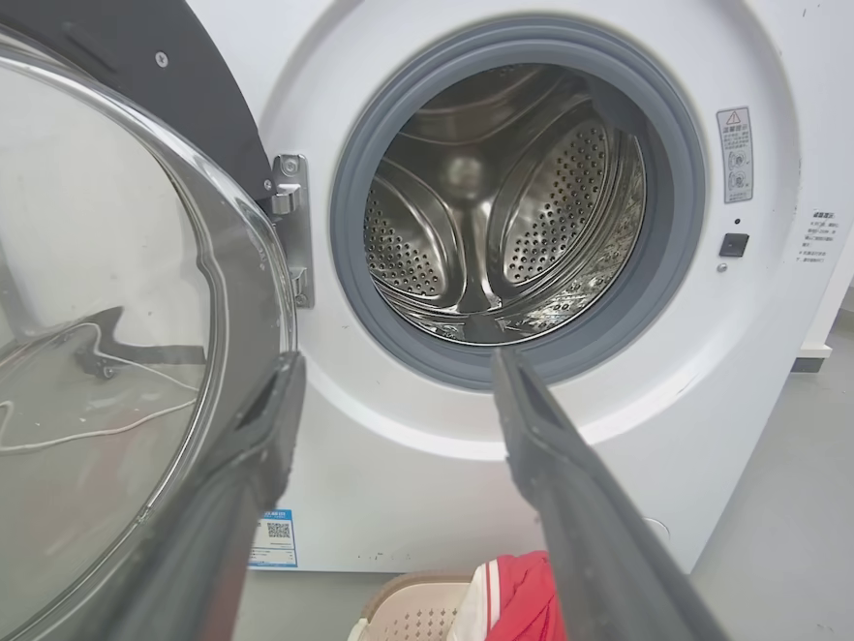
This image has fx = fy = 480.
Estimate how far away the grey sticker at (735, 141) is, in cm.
41.8
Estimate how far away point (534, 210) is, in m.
0.697
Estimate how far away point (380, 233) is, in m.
0.800
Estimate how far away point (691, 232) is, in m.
0.435
